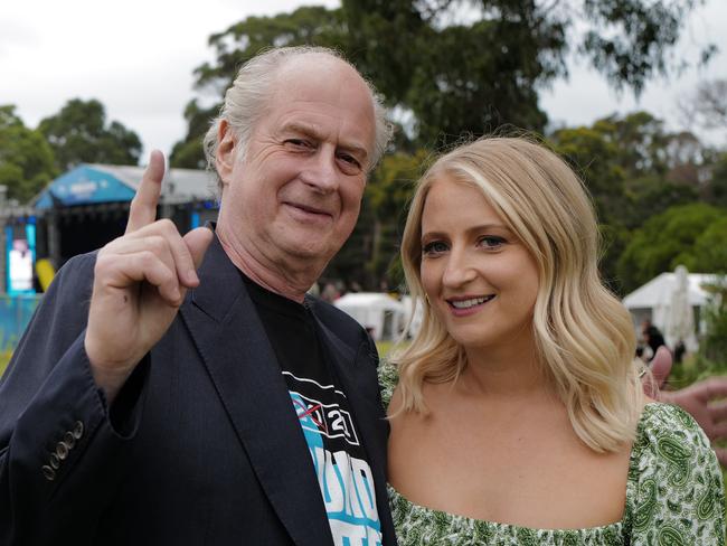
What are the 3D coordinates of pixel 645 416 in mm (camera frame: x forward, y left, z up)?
(2365, -778, -396)

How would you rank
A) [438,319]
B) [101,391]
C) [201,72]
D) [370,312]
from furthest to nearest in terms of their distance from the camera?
[201,72] → [370,312] → [438,319] → [101,391]

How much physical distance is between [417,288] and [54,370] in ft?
5.20

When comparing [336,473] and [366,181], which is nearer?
[336,473]

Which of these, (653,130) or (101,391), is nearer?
(101,391)

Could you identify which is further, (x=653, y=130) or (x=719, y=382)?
(x=653, y=130)

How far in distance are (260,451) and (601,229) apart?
5.88ft

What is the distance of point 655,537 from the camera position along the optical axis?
85.4 inches

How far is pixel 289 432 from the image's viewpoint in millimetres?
1938

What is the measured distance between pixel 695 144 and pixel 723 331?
169 feet

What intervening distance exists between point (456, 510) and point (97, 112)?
240ft

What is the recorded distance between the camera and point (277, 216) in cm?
233

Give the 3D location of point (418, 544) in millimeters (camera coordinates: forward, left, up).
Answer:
(2355, -152, -744)

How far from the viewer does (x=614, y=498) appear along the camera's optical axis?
2.28 metres

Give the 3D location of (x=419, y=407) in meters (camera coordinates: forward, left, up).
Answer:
(2.67, -0.18, -0.42)

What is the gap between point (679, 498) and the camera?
7.17ft

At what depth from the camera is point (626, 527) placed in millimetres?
2227

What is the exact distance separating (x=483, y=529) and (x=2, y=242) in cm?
2279

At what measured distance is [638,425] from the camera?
7.71ft

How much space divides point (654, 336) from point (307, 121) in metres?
11.7

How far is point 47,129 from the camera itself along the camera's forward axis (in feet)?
227

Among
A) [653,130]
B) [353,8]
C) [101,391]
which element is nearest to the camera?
[101,391]

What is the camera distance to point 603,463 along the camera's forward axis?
7.68 ft
